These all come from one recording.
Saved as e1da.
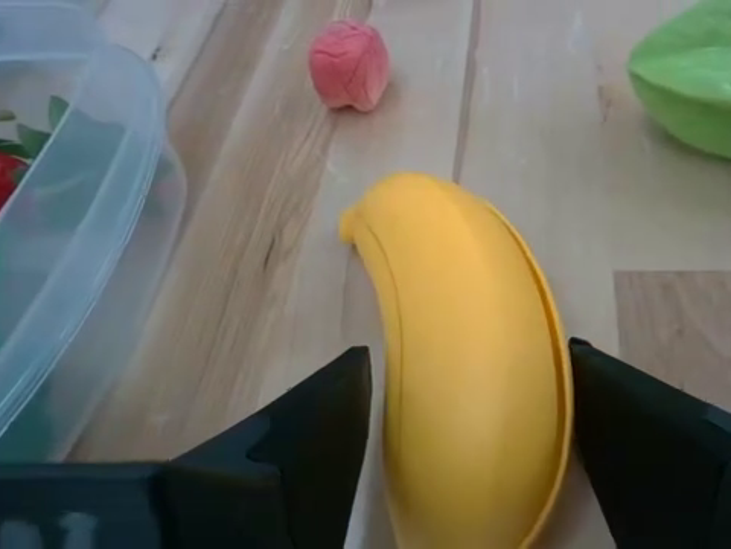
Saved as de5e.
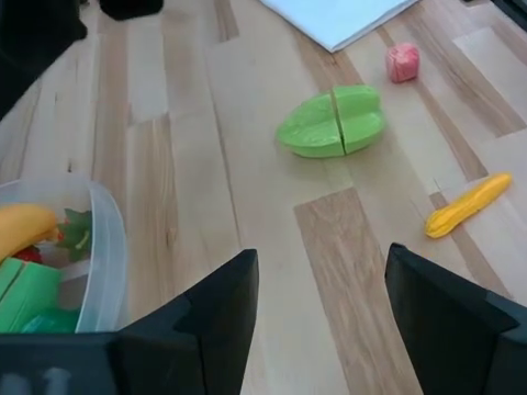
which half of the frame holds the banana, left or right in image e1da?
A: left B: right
B
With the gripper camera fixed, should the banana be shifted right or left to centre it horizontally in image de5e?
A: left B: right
B
